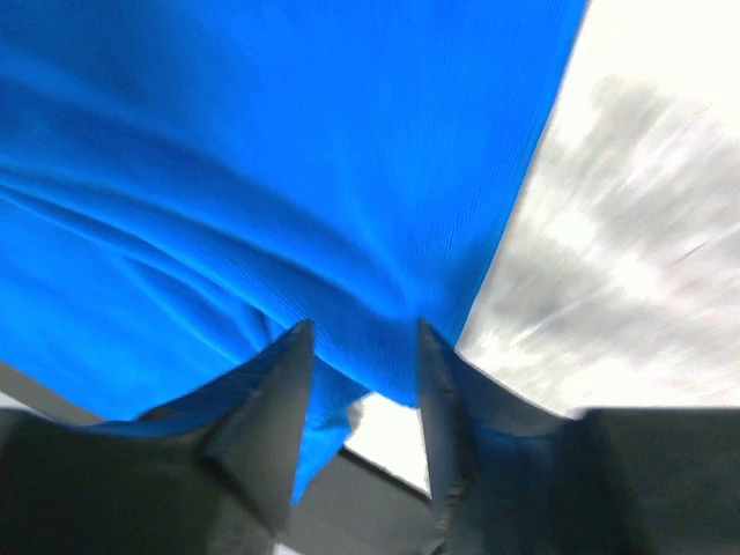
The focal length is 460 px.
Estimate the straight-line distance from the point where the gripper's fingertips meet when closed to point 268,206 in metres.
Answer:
0.079

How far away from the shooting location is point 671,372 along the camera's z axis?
193 mm

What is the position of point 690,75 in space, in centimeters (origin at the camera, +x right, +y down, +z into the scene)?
(9.9, -6.3, 14.2)

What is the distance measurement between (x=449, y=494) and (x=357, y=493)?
23.0 cm

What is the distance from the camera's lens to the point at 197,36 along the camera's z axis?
17.1 centimetres

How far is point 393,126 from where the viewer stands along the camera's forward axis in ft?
0.560

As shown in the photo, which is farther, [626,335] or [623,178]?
[626,335]

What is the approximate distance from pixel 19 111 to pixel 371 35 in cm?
15.9

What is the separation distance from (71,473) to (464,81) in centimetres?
15.7

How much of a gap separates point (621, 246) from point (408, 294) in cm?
8.7

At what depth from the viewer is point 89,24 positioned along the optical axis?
0.177 meters

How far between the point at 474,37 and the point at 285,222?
10.3cm

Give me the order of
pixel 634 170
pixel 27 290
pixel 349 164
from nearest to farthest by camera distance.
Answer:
pixel 634 170 < pixel 349 164 < pixel 27 290

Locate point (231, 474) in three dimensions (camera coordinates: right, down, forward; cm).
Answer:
(-2.2, 3.0, 6.8)

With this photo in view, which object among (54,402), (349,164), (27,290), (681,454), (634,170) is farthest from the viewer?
(54,402)

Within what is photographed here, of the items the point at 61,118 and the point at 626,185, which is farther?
the point at 61,118

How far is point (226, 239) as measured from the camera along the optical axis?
201 millimetres

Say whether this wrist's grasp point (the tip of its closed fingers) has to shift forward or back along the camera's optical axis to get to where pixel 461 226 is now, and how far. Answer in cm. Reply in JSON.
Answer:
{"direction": "forward", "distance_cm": 3.3}

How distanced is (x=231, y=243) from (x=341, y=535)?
0.224 meters

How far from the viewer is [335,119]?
17.4cm

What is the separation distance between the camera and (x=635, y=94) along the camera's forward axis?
14.8 centimetres

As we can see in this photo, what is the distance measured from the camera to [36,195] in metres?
0.212

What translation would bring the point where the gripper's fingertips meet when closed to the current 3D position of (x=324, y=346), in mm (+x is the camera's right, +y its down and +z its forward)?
(-19, 13, 57)

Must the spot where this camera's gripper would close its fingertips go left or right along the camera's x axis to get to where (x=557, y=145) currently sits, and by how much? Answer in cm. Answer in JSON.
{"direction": "right", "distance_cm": 6.9}

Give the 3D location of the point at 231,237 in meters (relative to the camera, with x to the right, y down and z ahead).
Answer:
(-0.065, -0.017, 0.201)

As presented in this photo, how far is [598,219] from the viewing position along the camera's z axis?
17.0cm

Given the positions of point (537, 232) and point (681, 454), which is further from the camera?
point (537, 232)
